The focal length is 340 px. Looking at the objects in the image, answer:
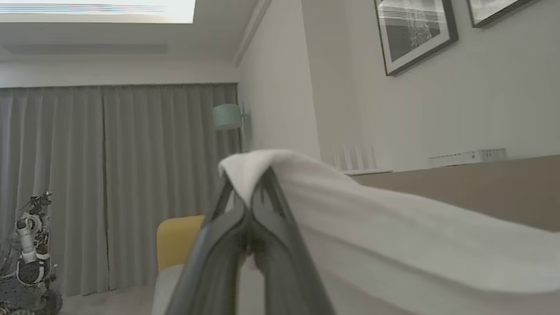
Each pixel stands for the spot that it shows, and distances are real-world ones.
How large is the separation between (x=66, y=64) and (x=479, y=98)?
3526 mm

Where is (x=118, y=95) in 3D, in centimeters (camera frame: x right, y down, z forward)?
(-167.7, -64.6, 335.0)

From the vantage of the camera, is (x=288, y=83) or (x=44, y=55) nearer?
(x=288, y=83)

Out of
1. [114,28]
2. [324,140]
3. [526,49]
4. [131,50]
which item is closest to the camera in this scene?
[526,49]

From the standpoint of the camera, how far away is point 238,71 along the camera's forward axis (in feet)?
12.183

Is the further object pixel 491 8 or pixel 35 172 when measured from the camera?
pixel 35 172

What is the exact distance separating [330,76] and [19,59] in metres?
3.119

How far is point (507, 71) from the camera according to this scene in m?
1.157

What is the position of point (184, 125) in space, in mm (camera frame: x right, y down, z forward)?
(-1023, -343, 3521)

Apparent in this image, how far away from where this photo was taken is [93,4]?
2582 millimetres

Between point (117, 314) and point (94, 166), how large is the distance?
1.431 m

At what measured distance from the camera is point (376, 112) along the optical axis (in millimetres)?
1851

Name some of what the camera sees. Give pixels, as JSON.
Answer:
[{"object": "garment", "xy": [425, 263]}]

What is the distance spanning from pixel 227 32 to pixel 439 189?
2.613 m

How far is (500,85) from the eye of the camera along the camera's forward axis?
118.8 cm

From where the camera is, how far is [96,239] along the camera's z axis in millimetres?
3101

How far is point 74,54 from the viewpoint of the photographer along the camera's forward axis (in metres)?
3.165

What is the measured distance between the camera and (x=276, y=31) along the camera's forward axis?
2.425 m
